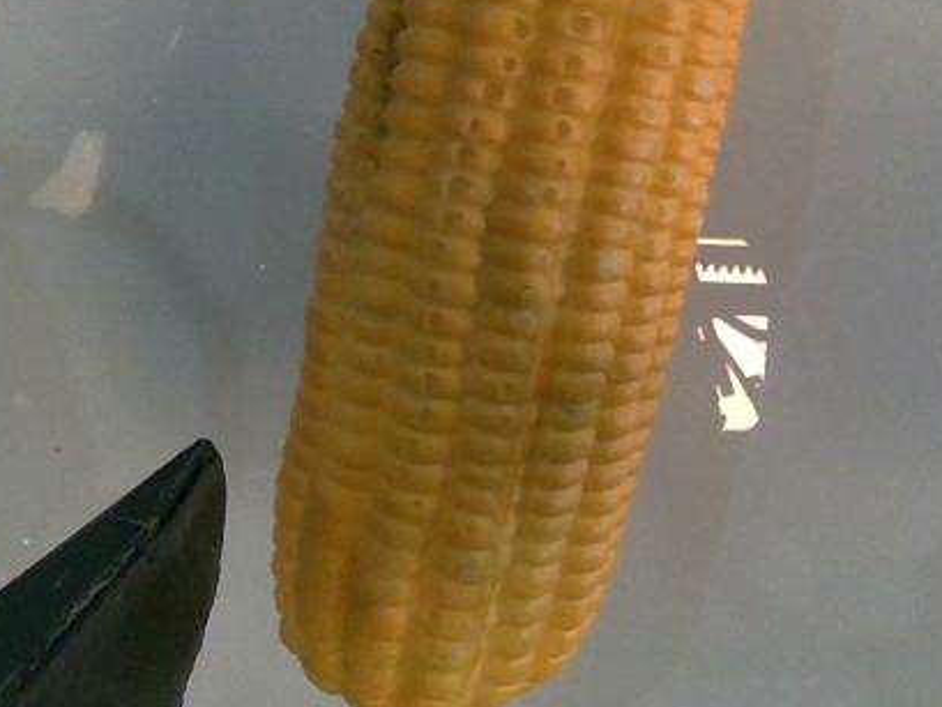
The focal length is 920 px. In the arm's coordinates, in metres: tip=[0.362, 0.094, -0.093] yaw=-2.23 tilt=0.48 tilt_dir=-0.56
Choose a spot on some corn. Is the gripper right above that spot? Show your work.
Corn: at (542, 70)
Where the gripper would land: (595, 458)
Gap right in the image ≈ -0.007 m
Gap up in the image ≈ 0.045 m
Image right, in the arm's axes = (cos(yaw), sin(yaw)) = (cos(-2.23), sin(-2.23)) = (-0.612, -0.790)
Image up, in the arm's axes = (-sin(yaw), cos(yaw)) = (0.790, -0.612)
Move = gap right · image right + gap up · image up = -0.007 · (-0.612, -0.790) + 0.045 · (0.790, -0.612) = (0.040, -0.022) m
Goal = tip + move = (0.362, 0.094) + (0.040, -0.022) = (0.402, 0.072) m
Distance to move = √(0.040² + (-0.022)²) = 0.046 m
Lined up (within 0.02 m)? 0.046 ≥ 0.02, so no
